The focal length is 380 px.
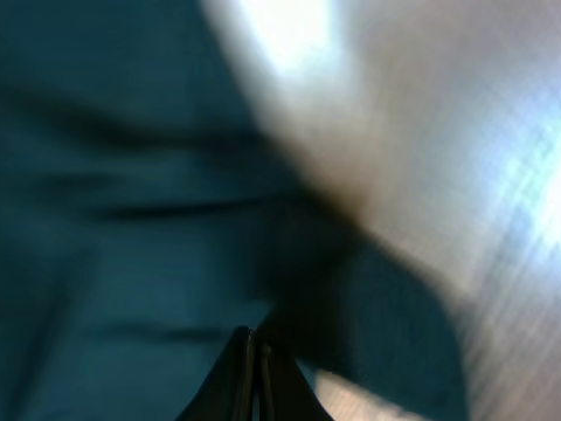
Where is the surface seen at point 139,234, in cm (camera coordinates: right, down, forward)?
(-6.9, 1.2, 18.1)

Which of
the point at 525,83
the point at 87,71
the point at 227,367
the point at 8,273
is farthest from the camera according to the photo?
the point at 8,273

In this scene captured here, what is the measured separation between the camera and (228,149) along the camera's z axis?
15.5cm

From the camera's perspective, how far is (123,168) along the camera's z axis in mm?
167

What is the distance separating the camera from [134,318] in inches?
8.14

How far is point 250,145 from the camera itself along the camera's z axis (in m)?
0.153

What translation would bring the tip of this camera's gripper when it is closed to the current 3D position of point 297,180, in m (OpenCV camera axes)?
(0.013, -0.046, 0.061)

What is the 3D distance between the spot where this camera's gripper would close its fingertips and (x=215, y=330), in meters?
0.110

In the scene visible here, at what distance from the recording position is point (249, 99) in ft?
0.478

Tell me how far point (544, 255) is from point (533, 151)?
0.044m

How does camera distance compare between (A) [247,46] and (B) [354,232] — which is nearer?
(A) [247,46]

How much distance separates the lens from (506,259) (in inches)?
6.15

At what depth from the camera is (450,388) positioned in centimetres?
18.8

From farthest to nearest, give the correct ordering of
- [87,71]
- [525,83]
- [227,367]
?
1. [87,71]
2. [525,83]
3. [227,367]

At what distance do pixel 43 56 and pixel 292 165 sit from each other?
11.4 cm

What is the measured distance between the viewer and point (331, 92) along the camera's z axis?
0.140 meters

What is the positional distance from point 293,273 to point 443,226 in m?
0.066

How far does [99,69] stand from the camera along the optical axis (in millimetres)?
151

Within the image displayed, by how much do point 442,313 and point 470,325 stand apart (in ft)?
0.044

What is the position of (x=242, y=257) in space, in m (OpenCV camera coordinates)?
(-0.018, 0.022, 0.177)

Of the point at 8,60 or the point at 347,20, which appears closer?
the point at 347,20

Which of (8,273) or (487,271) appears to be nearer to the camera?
(487,271)

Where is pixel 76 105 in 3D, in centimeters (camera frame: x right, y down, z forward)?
(-8.9, -4.5, 15.9)

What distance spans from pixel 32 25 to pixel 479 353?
9.50 inches

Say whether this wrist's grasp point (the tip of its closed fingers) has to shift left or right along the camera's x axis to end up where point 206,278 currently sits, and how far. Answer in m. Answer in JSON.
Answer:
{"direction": "left", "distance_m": 0.030}

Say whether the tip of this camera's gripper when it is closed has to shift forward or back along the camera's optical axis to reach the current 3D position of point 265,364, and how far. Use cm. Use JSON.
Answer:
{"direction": "back", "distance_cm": 2.1}

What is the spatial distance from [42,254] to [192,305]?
88 mm
